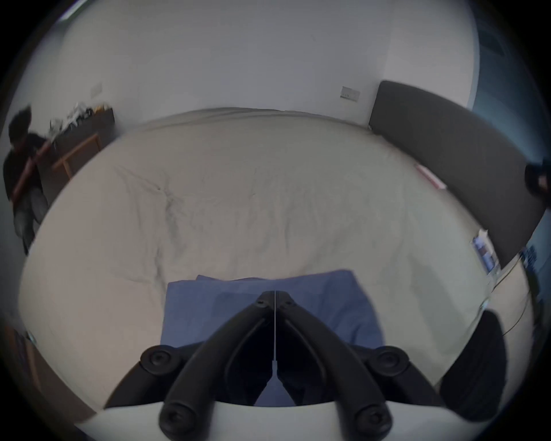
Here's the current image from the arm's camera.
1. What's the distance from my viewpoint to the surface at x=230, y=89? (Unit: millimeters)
Roughly 889mm from the viewpoint.
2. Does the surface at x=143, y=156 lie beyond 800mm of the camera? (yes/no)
no
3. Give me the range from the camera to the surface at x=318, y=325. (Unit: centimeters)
The depth is 6.7cm.
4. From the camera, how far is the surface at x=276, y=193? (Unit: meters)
0.337m from the camera.
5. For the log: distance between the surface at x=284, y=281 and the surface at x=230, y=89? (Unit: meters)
Around 1.276m, point to point.
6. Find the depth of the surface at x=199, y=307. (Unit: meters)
0.166m or so.
